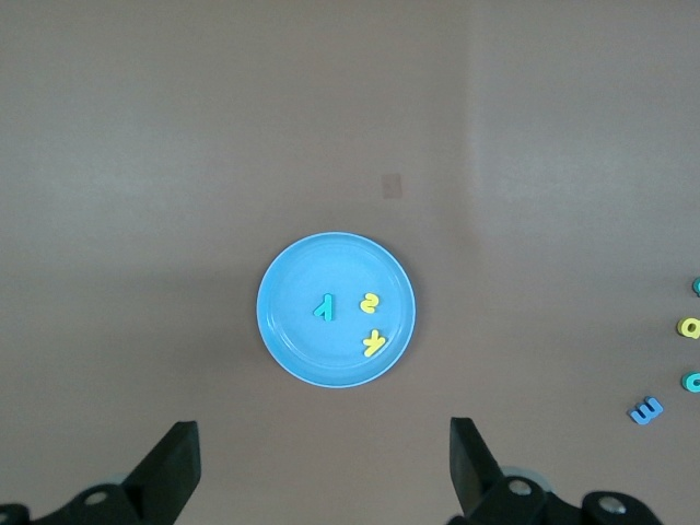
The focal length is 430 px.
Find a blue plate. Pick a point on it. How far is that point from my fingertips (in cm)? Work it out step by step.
Where the fingertips would meet: pixel (326, 427), depth ≈ 16.4 cm
Blue plate: pixel (336, 301), depth ≈ 54.6 cm
Forward = object depth - fingertip depth = 54.6 - 16.4 = 38.2 cm
Right of the fingertips ≈ -1.2 cm
Down from the fingertips ≈ -1.9 cm
Distance = √(forward² + right² + down²) = √(38.2² + (-1.2)² + (-1.9)²) = 38.3 cm
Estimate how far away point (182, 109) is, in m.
0.531
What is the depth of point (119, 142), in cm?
53.9
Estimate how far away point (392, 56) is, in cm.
51.2
